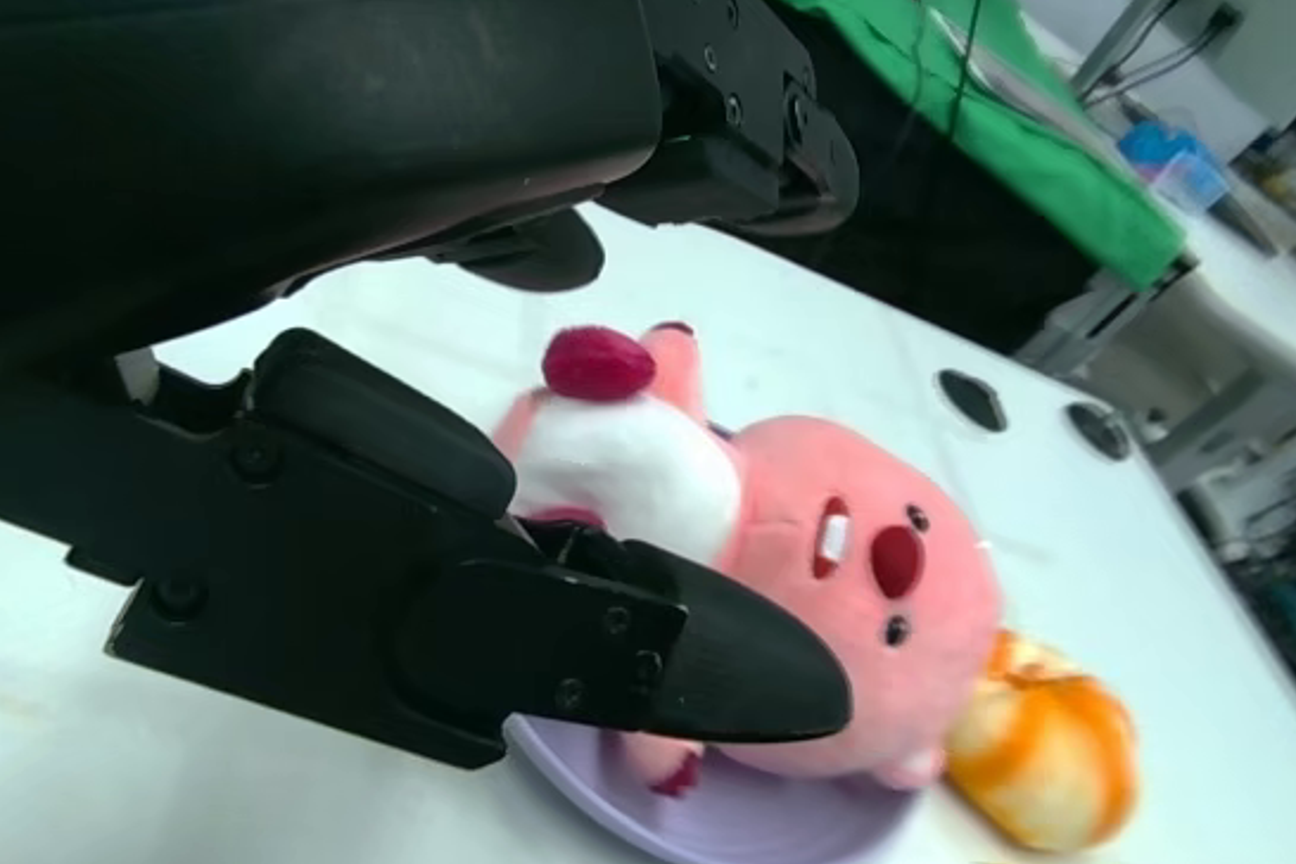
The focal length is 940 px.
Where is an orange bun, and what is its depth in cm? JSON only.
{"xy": [1045, 751], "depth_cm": 37.3}
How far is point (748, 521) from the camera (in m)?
0.290
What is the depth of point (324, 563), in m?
0.090
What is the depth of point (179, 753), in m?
0.243
